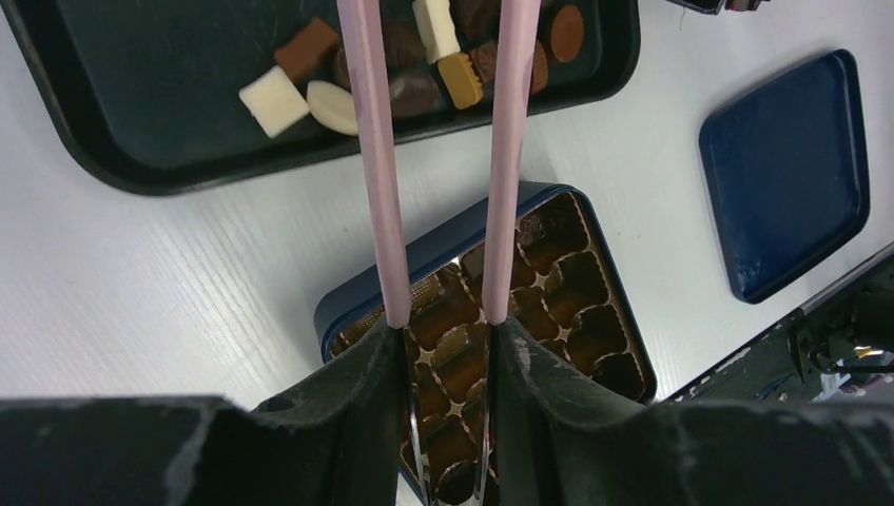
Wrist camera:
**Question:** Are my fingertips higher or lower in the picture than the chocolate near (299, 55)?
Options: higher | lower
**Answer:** lower

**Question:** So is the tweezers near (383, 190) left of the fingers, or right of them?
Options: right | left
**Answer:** left

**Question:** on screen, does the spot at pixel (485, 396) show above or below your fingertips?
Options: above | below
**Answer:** below

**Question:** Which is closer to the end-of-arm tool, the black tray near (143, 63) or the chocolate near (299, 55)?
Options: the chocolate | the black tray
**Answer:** the chocolate

